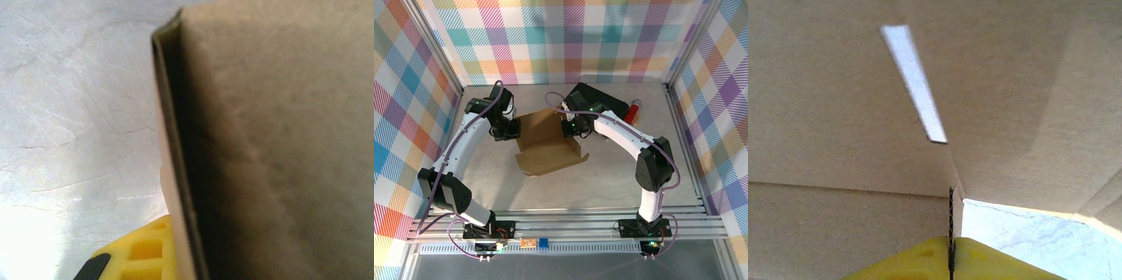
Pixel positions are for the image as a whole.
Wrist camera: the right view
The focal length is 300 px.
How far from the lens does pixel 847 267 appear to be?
4.73 inches

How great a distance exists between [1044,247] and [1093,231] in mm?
36

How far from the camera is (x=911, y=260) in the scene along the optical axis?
0.075 metres

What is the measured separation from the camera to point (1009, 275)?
0.069m

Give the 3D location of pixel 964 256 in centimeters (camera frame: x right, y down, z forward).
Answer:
(0.8, 3.0, 7.6)

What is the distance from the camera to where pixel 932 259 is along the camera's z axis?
7.6 centimetres

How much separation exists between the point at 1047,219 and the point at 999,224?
3.5 cm

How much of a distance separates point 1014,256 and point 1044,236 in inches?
1.09

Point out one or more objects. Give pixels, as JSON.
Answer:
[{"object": "slit", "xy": [912, 82]}]

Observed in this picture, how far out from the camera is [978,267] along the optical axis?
0.071 metres

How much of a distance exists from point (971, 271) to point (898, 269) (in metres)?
0.017

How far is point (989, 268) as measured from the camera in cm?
7.1

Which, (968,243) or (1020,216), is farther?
(1020,216)

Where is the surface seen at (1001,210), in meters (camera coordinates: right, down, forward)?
(0.051, 0.054, 0.227)

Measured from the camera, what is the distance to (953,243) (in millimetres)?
84

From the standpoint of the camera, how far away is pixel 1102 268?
20.6 centimetres
